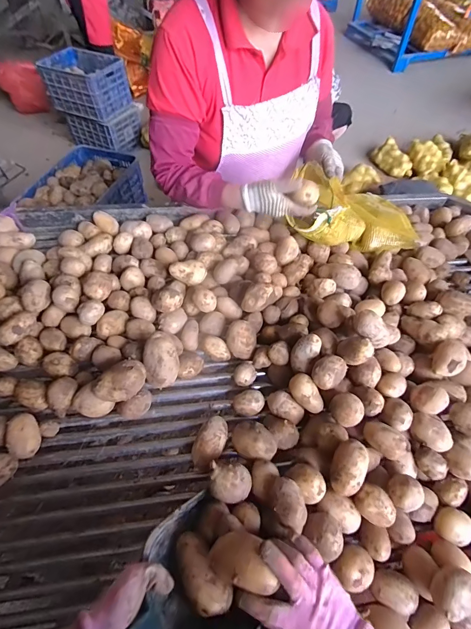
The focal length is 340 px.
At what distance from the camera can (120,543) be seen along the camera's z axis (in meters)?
0.56

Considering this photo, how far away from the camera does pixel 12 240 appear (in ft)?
2.80

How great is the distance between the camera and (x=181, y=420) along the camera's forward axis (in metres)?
0.66

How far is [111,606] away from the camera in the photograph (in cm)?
35.3

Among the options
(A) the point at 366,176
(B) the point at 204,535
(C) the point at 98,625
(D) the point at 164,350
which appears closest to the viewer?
(C) the point at 98,625

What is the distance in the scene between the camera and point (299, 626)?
1.268 feet

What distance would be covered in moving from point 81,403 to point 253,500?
35.0 centimetres

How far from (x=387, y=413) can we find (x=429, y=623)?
28.2 centimetres

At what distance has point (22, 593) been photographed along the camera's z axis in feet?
1.67

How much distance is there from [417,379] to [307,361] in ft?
0.89

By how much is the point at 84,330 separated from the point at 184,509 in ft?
1.36

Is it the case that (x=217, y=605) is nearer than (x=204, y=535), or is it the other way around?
(x=217, y=605)

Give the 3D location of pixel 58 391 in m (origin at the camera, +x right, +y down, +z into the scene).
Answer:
(-0.326, 0.141, 0.620)

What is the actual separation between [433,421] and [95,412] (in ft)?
2.00

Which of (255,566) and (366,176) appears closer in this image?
(255,566)

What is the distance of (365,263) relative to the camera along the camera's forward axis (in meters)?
0.87

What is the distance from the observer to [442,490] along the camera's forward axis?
0.57 m

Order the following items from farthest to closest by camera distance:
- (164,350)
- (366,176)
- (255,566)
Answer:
(366,176), (164,350), (255,566)

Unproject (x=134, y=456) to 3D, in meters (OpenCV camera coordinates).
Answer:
(-0.187, 0.262, 0.619)

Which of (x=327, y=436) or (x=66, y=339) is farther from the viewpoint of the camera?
(x=66, y=339)

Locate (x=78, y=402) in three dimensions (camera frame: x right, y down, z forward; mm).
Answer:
(-290, 163, 621)

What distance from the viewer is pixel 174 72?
0.65 metres

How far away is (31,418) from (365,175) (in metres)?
2.62
